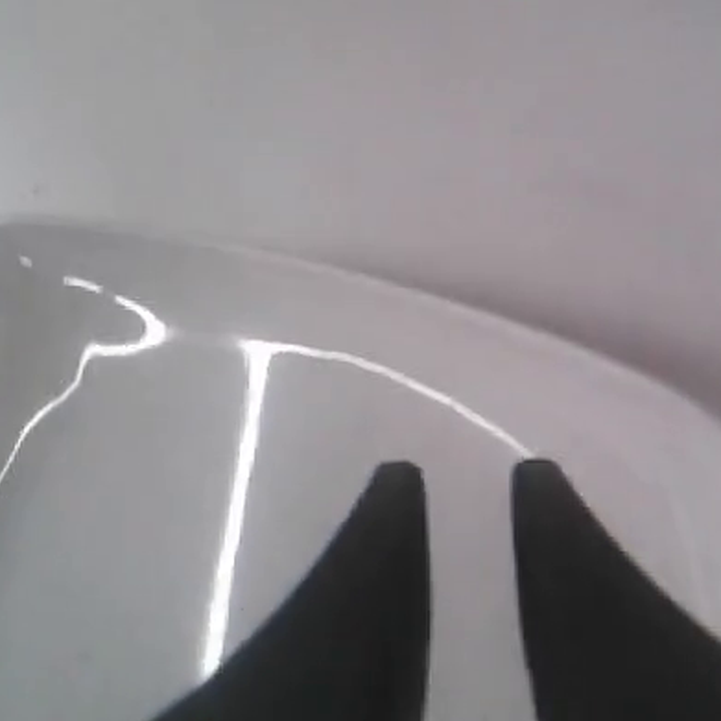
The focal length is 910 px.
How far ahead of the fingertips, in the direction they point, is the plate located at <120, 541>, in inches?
4.5
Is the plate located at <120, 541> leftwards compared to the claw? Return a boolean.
true
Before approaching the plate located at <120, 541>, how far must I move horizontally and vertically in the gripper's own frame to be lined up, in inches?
3.5 left; 2.7 down
